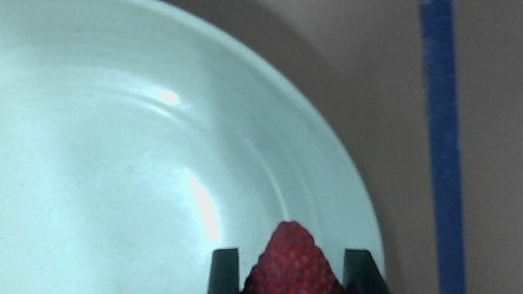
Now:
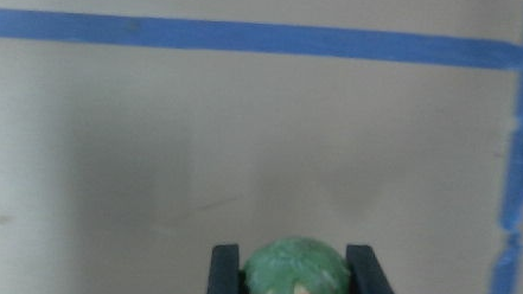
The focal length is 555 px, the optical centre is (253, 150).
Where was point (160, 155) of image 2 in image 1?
out of view
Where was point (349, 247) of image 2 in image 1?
moved
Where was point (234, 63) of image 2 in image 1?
out of view
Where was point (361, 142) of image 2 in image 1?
out of view
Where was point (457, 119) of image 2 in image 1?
out of view
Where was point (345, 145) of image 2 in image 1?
out of view
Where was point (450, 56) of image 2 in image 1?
out of view
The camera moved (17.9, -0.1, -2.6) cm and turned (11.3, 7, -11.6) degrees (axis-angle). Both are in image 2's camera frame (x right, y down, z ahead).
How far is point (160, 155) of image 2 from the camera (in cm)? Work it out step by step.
Match in image 1: out of view, so can't triangulate
Depth by eye ≈ 20.3 cm
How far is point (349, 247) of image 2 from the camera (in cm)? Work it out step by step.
Match in image 1: it moved, so can't triangulate
Depth by eye ≈ 15.4 cm
